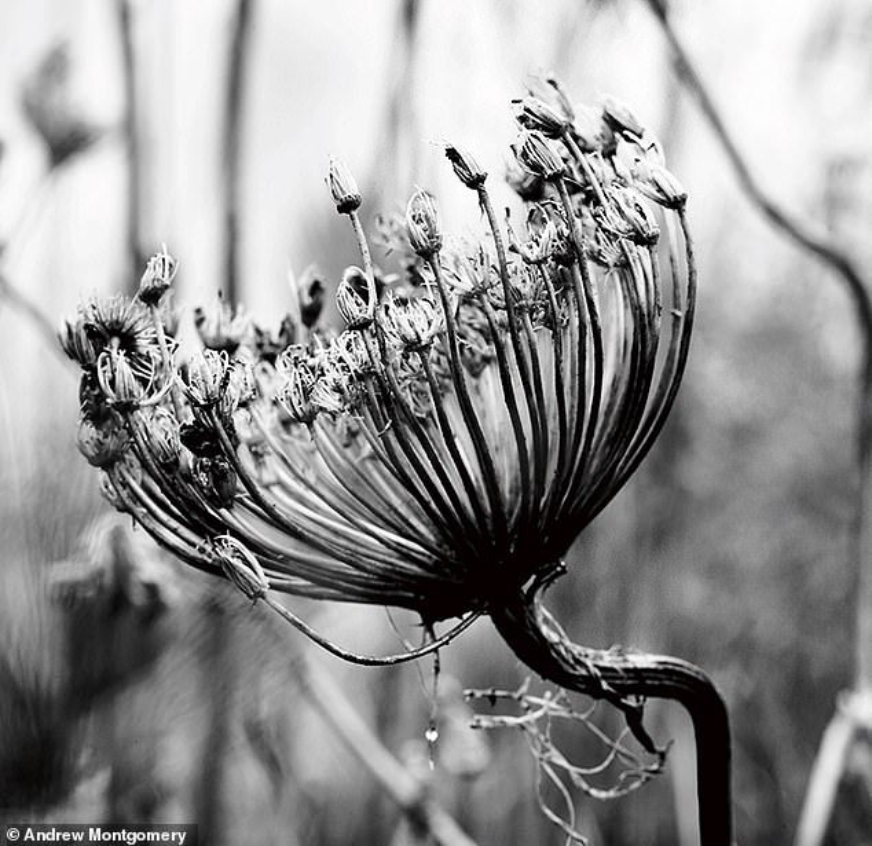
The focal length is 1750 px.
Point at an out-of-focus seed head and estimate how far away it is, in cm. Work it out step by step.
Location: (57, 107)
Edge pixels: (44, 58), (68, 158)
Size in the image = sqrt((68 - 44)^2 + (158 - 58)^2) = 103 px
True size ≈ 4.0 cm
Depth = focal length * true size / size in the image = 1750 * 4.0 / 103 = 68.0 cm
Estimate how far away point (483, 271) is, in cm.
41.1
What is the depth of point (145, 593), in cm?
60.6
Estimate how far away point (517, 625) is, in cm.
41.1
